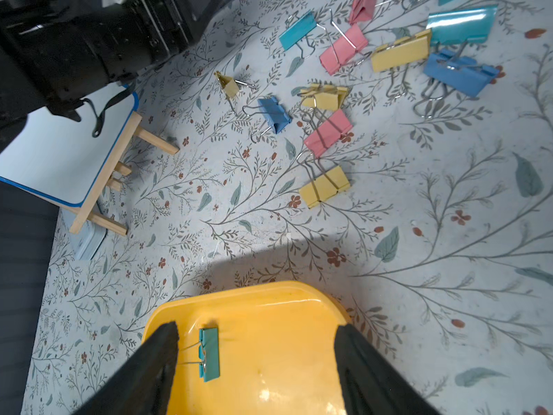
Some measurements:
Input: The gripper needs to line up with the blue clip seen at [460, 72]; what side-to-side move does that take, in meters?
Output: 0.177 meters to the right, approximately.
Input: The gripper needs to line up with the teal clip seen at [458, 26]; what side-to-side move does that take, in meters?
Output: 0.187 meters to the right, approximately.
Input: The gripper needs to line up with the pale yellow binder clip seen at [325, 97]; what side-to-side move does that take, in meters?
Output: 0.075 meters to the right, approximately.
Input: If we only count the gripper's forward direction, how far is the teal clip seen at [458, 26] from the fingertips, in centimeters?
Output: Still 20.5 centimeters.
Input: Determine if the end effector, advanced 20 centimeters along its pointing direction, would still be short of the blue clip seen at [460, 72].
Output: Nope.
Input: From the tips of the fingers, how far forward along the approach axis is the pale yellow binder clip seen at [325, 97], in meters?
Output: I'd say 0.233 meters.
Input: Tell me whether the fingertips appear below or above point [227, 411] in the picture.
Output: The fingertips appear above point [227, 411] in the picture.
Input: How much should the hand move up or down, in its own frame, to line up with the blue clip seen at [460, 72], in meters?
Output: Move 0.092 meters up.
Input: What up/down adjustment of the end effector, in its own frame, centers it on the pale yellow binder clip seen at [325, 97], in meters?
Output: Shift 0.070 meters up.
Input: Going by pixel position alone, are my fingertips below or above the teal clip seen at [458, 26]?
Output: The fingertips appear below the teal clip seen at [458, 26] in the picture.
